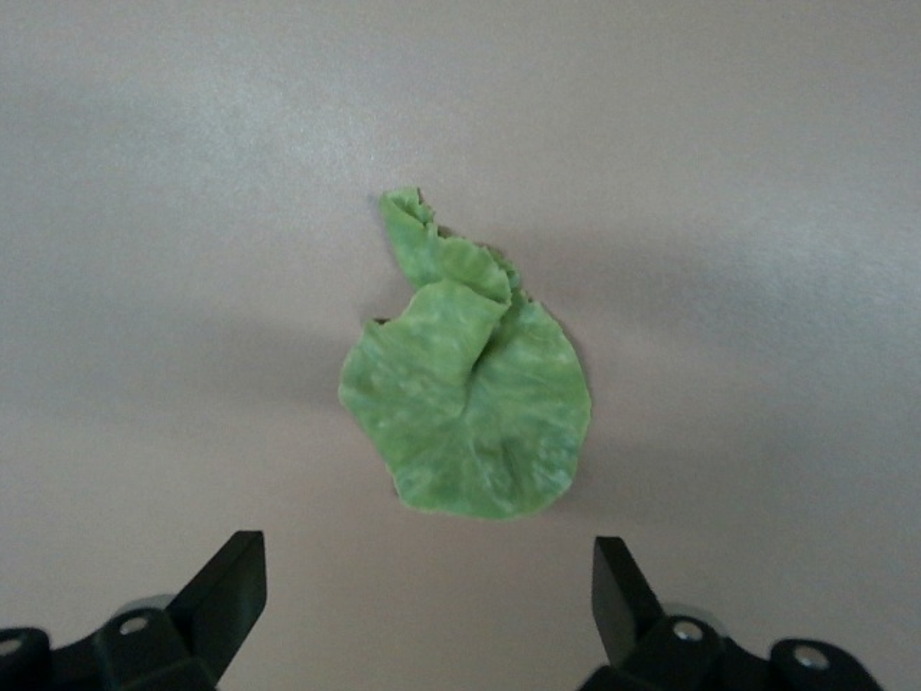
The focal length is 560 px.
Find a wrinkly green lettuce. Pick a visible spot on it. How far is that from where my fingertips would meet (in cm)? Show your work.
Where the fingertips would meet: pixel (430, 562), depth: about 16.4 cm
Wrinkly green lettuce: pixel (465, 387), depth: about 24.6 cm
Ahead = object depth - fingertip depth = 24.6 - 16.4 = 8.2 cm
Right of the fingertips: about 1.1 cm
Down from the fingertips: about -4.6 cm
Straight-line distance = sqrt(ahead^2 + right^2 + down^2) = sqrt(8.2^2 + 1.1^2 + (-4.6)^2) = 9.5 cm
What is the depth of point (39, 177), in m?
0.241
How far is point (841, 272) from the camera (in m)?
0.231
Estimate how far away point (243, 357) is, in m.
0.255
